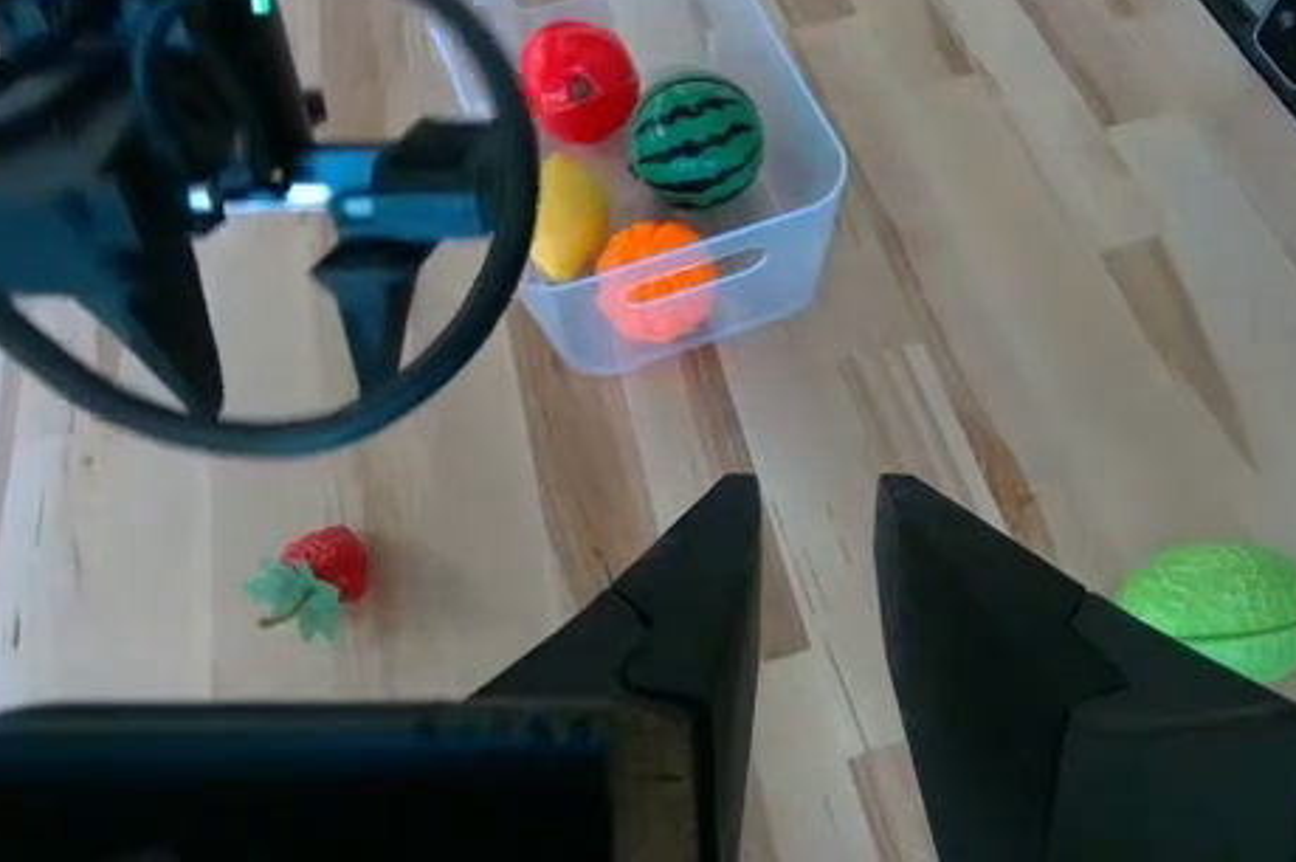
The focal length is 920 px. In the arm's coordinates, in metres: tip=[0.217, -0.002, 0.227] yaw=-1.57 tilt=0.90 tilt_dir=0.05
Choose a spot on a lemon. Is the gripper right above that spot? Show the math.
Lemon: at (573, 212)
Spot straight below the gripper: (825, 786)
Offset right in the picture ≈ -0.101 m
Offset up in the picture ≈ 0.224 m
Picture right, in the arm's axes = (cos(yaw), sin(yaw)) = (cos(-1.57), sin(-1.57)) = (0.001, -1.000)
Picture up, in the arm's axes = (-sin(yaw), cos(yaw)) = (1.000, 0.001)
Move = offset right × picture right + offset up × picture up = -0.101 × (0.001, -1.000) + 0.224 × (1.000, 0.001) = (0.224, 0.101) m
Goal = tip + move = (0.217, -0.002) + (0.224, 0.101) = (0.441, 0.099) m
Length of the move = √(0.224² + 0.101²) = 0.246 m
Lined up (within 0.02 m)? 0.246 ≥ 0.02, so no
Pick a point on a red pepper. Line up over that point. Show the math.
Red pepper: at (578, 80)
Spot straight below the gripper: (825, 786)
Offset right in the picture ≈ -0.106 m
Offset up in the picture ≈ 0.306 m
Picture right, in the arm's axes = (cos(yaw), sin(yaw)) = (cos(-1.57), sin(-1.57)) = (0.001, -1.000)
Picture up, in the arm's axes = (-sin(yaw), cos(yaw)) = (1.000, 0.001)
Move = offset right × picture right + offset up × picture up = -0.106 × (0.001, -1.000) + 0.306 × (1.000, 0.001) = (0.306, 0.106) m
Goal = tip + move = (0.217, -0.002) + (0.306, 0.106) = (0.523, 0.104) m
Length of the move = √(0.306² + 0.106²) = 0.324 m
Lined up already (within 0.02 m)? 0.324 ≥ 0.02, so no
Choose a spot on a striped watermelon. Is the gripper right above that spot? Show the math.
Striped watermelon: at (694, 139)
Spot straight below the gripper: (825, 786)
Offset right in the picture ≈ -0.047 m
Offset up in the picture ≈ 0.252 m
Picture right, in the arm's axes = (cos(yaw), sin(yaw)) = (cos(-1.57), sin(-1.57)) = (0.001, -1.000)
Picture up, in the arm's axes = (-sin(yaw), cos(yaw)) = (1.000, 0.001)
Move = offset right × picture right + offset up × picture up = -0.047 × (0.001, -1.000) + 0.252 × (1.000, 0.001) = (0.252, 0.047) m
Goal = tip + move = (0.217, -0.002) + (0.252, 0.047) = (0.469, 0.045) m
Length of the move = √(0.252² + 0.047²) = 0.256 m
Lined up (within 0.02 m)? 0.256 ≥ 0.02, so no
